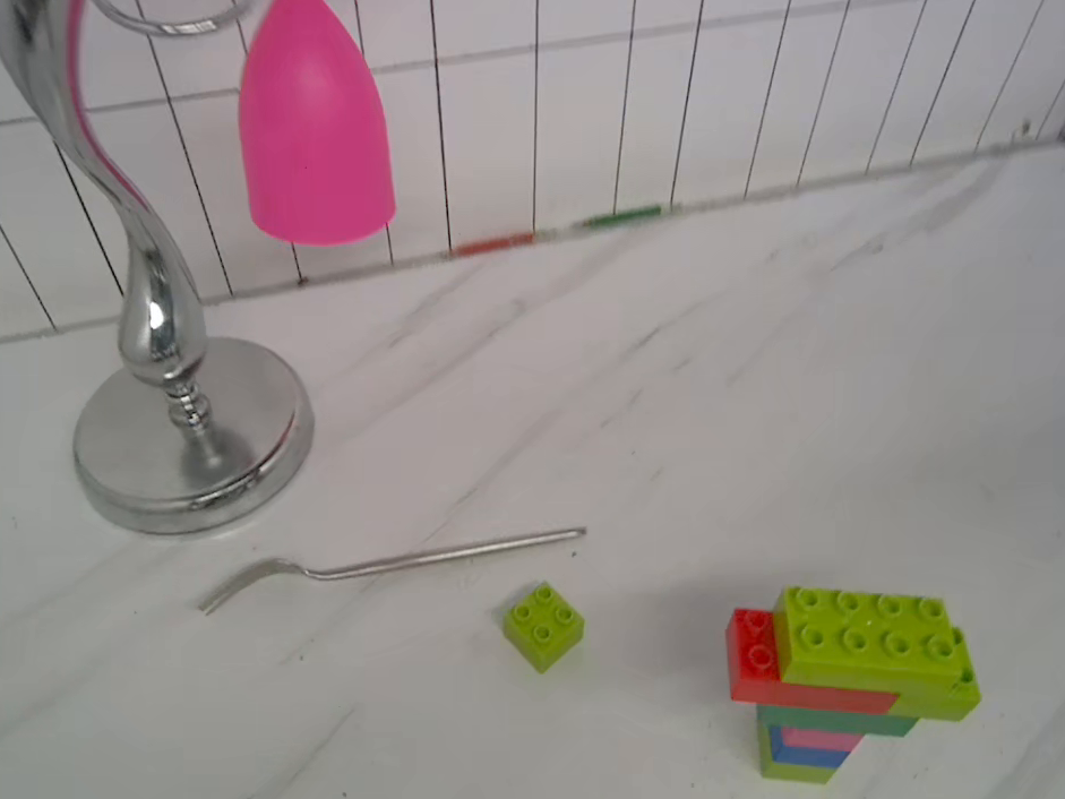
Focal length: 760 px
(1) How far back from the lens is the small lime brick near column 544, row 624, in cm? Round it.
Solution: 40 centimetres.
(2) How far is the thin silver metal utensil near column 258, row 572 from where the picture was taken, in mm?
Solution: 441 millimetres.
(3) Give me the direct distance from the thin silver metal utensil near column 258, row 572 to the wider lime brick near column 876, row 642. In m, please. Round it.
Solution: 0.32 metres.
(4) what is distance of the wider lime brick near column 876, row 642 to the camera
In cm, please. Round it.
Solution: 30 centimetres.
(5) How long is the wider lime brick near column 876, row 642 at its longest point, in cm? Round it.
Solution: 8 centimetres.
